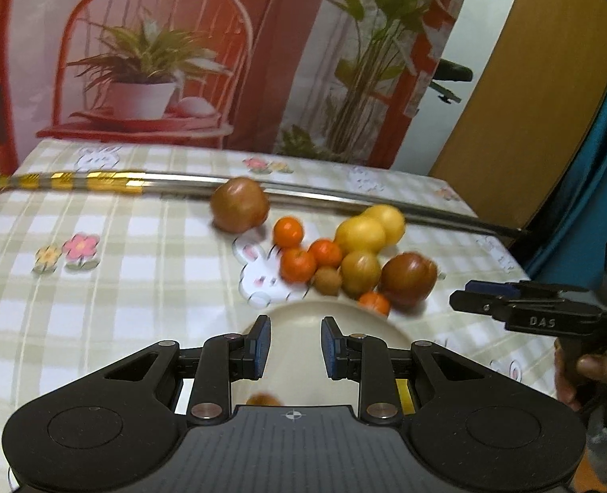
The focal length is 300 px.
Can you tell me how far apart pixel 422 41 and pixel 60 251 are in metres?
0.869

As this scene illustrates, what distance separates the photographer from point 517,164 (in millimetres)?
582

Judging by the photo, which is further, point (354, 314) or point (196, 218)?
point (196, 218)

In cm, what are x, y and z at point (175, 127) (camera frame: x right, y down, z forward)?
(-28.1, -26.5, 58.1)

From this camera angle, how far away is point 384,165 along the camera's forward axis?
870mm

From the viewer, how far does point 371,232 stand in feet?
1.131

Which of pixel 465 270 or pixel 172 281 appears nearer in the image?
pixel 172 281

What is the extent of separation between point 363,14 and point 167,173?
0.565 m

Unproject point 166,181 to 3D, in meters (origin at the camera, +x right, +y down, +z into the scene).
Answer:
(-0.168, -0.080, 0.335)

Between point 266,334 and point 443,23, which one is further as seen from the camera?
point 443,23

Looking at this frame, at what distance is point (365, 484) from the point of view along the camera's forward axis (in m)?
0.037

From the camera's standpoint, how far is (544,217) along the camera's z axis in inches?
24.03

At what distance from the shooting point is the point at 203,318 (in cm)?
24.9

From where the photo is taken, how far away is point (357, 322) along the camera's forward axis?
0.278 m

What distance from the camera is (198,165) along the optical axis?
0.422 meters

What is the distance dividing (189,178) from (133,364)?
12.04 inches

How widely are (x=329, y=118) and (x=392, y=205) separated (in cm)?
36.8

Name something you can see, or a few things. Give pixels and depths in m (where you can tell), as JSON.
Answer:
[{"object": "cream plate", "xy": [300, 330], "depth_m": 0.259}, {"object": "small brown fruit", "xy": [263, 401]}, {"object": "apple", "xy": [409, 278], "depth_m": 0.308}, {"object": "checked tablecloth", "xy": [120, 282], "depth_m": 0.241}, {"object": "long metal rod", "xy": [339, 201], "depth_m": 0.422}, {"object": "large brown round fruit", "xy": [240, 205], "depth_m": 0.305}]
